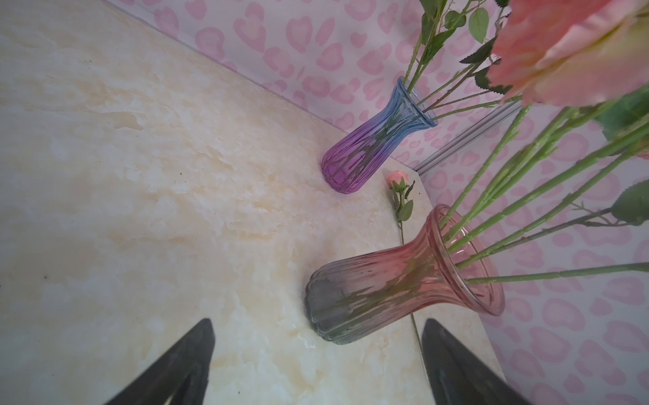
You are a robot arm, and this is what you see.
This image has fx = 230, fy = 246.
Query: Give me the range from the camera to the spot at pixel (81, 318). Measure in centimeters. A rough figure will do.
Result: 20 centimeters
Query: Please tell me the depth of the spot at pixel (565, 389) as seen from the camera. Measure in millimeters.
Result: 525 millimeters
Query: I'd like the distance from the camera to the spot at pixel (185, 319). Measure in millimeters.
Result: 238 millimeters
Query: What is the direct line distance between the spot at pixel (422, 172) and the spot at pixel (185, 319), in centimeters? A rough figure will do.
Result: 89 centimeters
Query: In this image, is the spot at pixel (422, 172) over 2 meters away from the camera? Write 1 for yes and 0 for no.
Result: 0
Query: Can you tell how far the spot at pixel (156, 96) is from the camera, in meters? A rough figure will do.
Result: 0.34 meters
